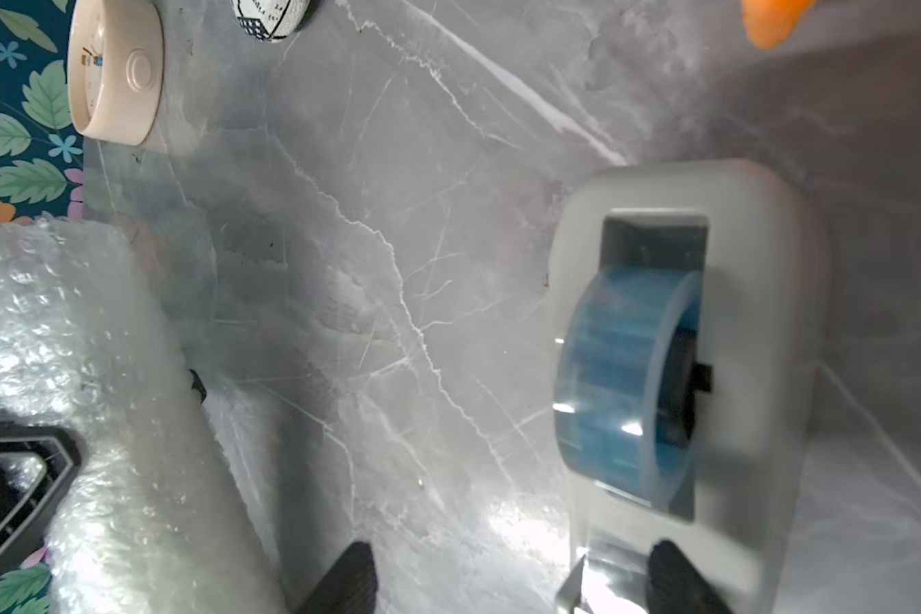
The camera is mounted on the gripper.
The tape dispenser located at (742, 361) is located 0.063 meters from the end effector's fingertips.
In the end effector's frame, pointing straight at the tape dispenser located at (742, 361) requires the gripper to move up.
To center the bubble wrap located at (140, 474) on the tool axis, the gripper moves 0.152 meters to the left and 0.059 meters down.
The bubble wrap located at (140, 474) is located 0.183 meters from the end effector's fingertips.
